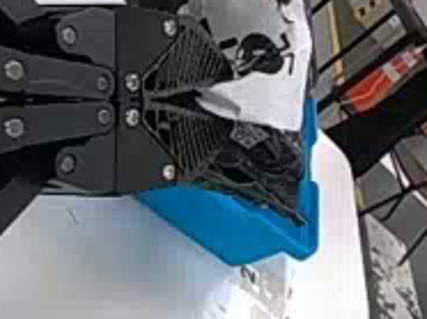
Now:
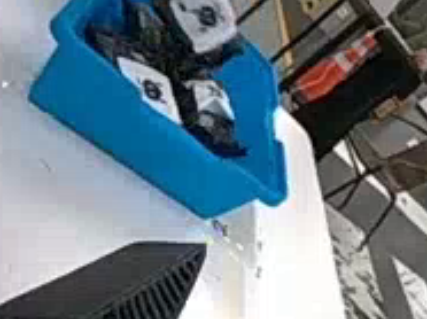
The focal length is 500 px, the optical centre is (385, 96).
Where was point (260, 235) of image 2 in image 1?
[291, 281]
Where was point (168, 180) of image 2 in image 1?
[197, 230]
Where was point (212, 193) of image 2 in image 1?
[239, 245]
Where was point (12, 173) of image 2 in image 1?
[38, 231]
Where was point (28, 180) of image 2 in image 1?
[54, 237]
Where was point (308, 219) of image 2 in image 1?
[343, 258]
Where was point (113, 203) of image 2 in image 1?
[139, 256]
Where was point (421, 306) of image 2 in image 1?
out of view
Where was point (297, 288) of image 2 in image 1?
out of view
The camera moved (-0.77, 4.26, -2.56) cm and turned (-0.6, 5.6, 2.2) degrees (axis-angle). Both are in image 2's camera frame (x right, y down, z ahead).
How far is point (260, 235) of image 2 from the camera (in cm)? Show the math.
In image 1: (291, 281)
Lens distortion: small
With the camera's turn undone = (291, 281) rotated by (0.6, -5.6, -2.2) degrees = (247, 284)
Shift in y = 284 - 235 = 49 px
Pixels from centre = 284 - 96 = 188 px
Depth = (focal length × move down - pixels from centre × move ahead) / shift = (500 × 4.26 - 188 × (-2.56)) / 49 = (2130 - (-481.28)) / 49 = 2611.28 / 49 = 53.3 cm
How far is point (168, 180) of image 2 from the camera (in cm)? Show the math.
In image 1: (197, 230)
Lens distortion: small
With the camera's turn undone = (197, 230) rotated by (0.6, -5.6, -2.2) degrees = (145, 238)
Shift in y = 238 - 180 = 58 px
Pixels from centre = 238 - 96 = 142 px
Depth = (focal length × move down - pixels from centre × move ahead) / shift = (500 × 4.26 - 142 × (-2.56)) / 58 = (2130 - (-363.52)) / 58 = 2493.52 / 58 = 43.0 cm
